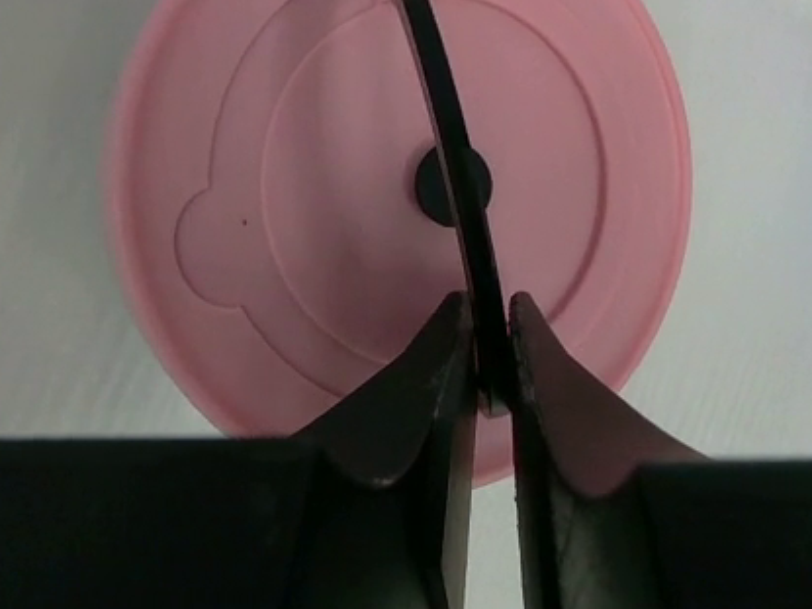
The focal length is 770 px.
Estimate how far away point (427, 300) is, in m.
0.15
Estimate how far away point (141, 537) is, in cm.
3.2
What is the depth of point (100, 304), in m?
0.19
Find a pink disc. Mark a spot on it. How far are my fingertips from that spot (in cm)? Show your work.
Where the fingertips would meet: at (486, 311), depth ≈ 14.9 cm
Pink disc: at (282, 259), depth ≈ 14.6 cm
Ahead = object depth − fingertip depth = 14.6 − 14.9 = -0.3 cm
Right of the fingertips ≈ -3.9 cm
Down from the fingertips ≈ -1.0 cm
Distance = √(ahead² + right² + down²) = √((-0.3)² + (-3.9)² + (-1.0)²) = 4.0 cm
